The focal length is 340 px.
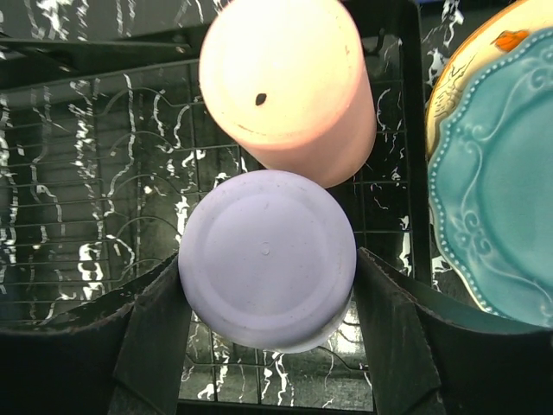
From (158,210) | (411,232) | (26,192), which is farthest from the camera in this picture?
(26,192)

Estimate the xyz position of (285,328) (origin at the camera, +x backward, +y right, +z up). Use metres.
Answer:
(-0.109, 0.002, -0.038)

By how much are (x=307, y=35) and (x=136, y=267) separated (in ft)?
0.872

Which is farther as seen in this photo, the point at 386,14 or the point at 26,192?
the point at 26,192

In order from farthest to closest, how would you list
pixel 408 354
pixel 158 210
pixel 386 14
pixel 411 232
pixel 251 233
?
pixel 158 210
pixel 411 232
pixel 386 14
pixel 251 233
pixel 408 354

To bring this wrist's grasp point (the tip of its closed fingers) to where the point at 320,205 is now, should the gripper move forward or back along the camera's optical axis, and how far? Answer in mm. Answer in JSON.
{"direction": "back", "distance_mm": 33}

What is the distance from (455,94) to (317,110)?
5.95 inches

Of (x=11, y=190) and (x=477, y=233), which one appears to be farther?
(x=11, y=190)

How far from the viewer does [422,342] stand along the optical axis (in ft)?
0.240

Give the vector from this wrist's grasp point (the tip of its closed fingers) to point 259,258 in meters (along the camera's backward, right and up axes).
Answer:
(0.036, -0.005, 0.003)

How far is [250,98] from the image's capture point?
0.403 ft

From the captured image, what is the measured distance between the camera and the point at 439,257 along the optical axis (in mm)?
259

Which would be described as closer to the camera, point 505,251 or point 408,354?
point 408,354

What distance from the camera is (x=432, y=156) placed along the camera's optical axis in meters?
0.213

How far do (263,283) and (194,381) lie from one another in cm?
24.6

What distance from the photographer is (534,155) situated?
0.708 feet

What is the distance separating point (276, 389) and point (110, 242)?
0.202 metres

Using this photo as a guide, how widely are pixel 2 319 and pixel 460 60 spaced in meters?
0.472

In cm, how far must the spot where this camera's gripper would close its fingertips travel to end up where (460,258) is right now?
12.6

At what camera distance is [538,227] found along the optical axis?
0.704ft

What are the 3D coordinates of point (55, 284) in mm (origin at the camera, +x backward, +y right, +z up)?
(-330, -221, -73)

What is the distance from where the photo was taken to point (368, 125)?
7.08 inches

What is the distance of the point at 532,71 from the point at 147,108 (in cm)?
28.9

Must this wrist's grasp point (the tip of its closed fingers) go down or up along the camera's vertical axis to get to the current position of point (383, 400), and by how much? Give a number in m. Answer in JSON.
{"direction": "down", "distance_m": 0.038}

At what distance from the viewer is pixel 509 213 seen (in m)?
0.218

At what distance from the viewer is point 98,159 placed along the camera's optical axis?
312 mm

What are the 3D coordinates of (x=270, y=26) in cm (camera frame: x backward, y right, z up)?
(-11.9, -0.3, 6.6)
